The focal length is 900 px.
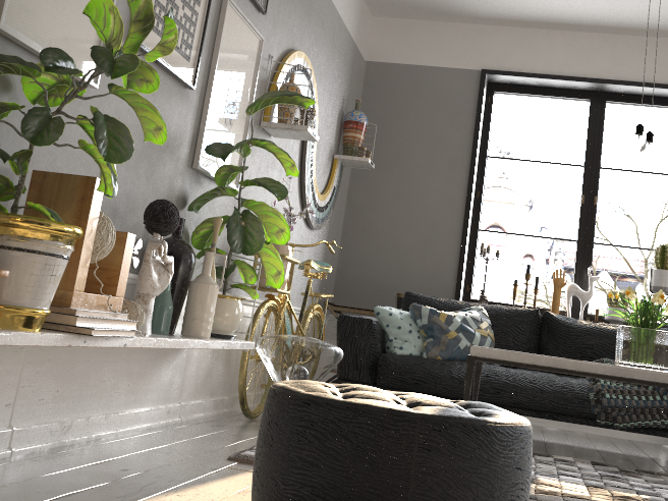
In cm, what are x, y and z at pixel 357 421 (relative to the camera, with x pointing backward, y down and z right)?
(-217, 40, 6)

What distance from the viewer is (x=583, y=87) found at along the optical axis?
6.84m

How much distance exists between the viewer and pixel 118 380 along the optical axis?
11.6 feet

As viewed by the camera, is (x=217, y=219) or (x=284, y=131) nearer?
(x=217, y=219)

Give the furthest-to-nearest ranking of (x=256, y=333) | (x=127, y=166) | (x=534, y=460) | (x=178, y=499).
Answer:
(x=256, y=333) → (x=534, y=460) → (x=127, y=166) → (x=178, y=499)

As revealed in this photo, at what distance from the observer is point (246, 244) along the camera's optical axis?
3.85 m

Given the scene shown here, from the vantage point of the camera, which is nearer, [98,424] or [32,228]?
[32,228]

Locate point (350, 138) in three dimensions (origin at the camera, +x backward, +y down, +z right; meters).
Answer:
(-6.50, -0.81, 0.12)

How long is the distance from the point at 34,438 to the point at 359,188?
435 centimetres

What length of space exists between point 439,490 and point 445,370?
2.98 m

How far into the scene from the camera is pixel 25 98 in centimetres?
264

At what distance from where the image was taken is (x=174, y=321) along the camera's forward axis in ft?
11.7

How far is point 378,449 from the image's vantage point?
7.04 ft

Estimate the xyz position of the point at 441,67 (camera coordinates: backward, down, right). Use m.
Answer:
(-6.99, -1.44, 0.85)

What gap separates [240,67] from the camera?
14.1 feet

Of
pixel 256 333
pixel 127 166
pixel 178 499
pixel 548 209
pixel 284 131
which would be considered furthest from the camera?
pixel 548 209

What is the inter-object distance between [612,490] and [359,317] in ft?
6.25

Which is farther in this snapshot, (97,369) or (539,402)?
(539,402)

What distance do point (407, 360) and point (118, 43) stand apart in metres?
3.13

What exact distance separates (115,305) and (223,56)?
1623 millimetres

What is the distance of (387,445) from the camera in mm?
2145

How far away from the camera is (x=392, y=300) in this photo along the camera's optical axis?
6.87m

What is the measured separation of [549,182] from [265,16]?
34.0m
